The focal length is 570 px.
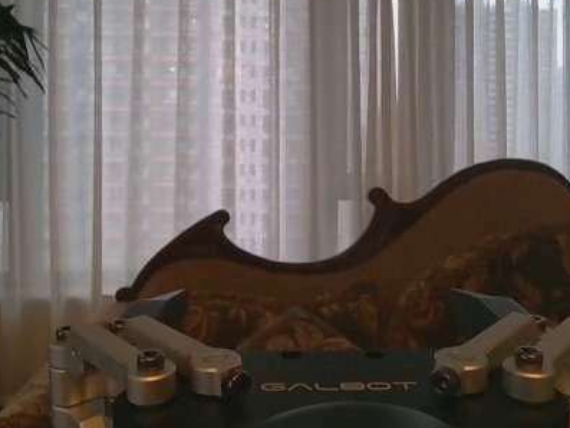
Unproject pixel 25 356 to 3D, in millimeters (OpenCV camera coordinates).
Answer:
(-1140, 623, 2529)

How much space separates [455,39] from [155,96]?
1.443 metres

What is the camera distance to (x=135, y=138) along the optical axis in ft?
8.178

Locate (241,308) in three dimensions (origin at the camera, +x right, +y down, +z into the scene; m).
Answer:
(-0.132, 0.283, 1.749)

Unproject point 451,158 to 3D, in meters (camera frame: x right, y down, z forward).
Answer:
(0.796, -0.267, 2.692)

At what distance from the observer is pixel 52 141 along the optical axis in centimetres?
245.5

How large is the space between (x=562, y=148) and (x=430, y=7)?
0.953 meters

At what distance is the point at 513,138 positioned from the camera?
2721mm

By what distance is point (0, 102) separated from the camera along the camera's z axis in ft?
7.938

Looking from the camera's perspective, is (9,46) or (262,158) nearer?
(9,46)

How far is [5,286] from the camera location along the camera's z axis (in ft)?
8.189

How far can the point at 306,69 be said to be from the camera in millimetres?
2561

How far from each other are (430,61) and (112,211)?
1626mm

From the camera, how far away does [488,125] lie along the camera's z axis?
270.2 cm

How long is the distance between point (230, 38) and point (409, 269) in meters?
1.313

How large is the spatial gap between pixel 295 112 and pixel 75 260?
3.852 feet

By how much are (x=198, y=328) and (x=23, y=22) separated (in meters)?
1.636

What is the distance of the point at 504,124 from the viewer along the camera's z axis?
271.0cm

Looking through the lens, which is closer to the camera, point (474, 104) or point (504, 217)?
point (504, 217)

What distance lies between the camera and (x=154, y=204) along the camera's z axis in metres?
2.524

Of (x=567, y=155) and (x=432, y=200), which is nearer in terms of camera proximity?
(x=432, y=200)
